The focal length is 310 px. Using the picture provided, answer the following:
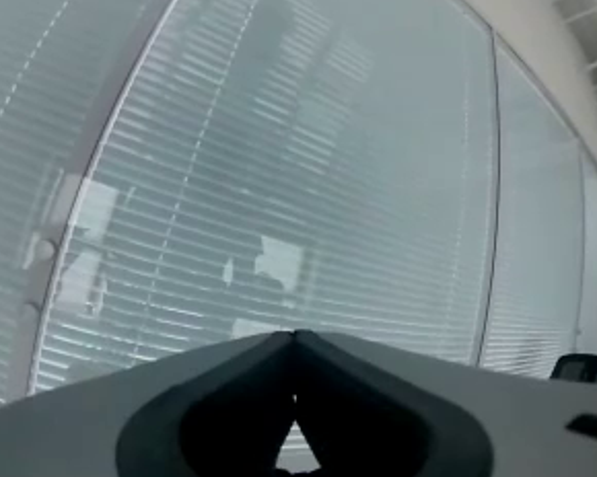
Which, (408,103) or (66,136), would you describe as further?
(408,103)

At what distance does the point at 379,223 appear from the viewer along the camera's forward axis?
2.388 feet

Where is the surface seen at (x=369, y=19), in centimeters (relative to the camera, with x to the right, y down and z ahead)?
(20.3, -61.1, 72.8)

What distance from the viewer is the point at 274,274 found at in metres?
0.60

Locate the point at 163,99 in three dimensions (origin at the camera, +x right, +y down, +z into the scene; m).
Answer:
(-0.245, -0.245, 0.495)

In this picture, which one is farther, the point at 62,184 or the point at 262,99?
the point at 262,99

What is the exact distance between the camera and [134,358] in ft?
1.57

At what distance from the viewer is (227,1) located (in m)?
0.54

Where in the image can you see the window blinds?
(153,184)

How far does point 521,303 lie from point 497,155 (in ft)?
1.93

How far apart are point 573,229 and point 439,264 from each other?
4.197 ft

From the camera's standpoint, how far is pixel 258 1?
1.887 feet

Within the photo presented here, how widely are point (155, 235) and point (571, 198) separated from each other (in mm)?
2002

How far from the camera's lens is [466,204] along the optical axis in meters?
0.90

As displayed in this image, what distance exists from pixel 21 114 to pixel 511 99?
1595mm

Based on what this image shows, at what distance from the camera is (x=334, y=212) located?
667 mm

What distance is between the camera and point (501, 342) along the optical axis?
3.284 ft

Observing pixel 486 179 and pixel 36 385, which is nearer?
pixel 36 385
